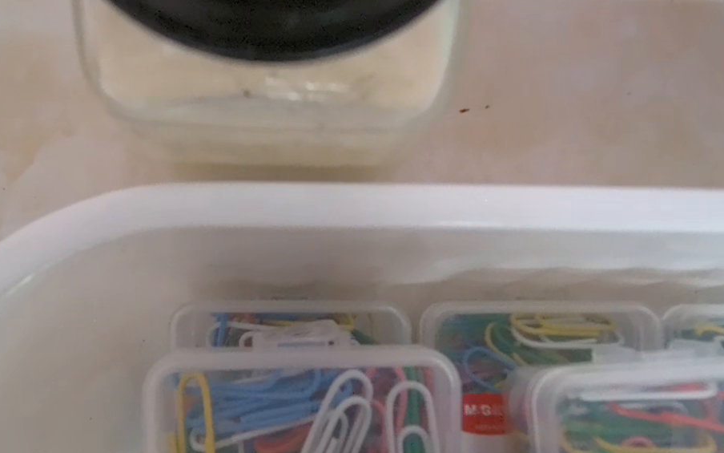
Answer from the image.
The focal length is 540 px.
Is the spot at pixel 187,226 out past 100 mm from the camera?
=> No
Which one is closer to the lens, the spot at pixel 661,56 or the spot at pixel 539,201, in this image?
=> The spot at pixel 539,201
In terms of depth, which comes first from the camera: the spot at pixel 704,334 or the spot at pixel 15,297?
=> The spot at pixel 15,297
What's the depth of the spot at pixel 0,259 in this frame?
=> 66 mm
The spot at pixel 485,351 is how far from the camera?
=> 109 mm
Measure the straight-line distance from the spot at pixel 704,334 to the spot at pixel 661,56.
=> 69 mm
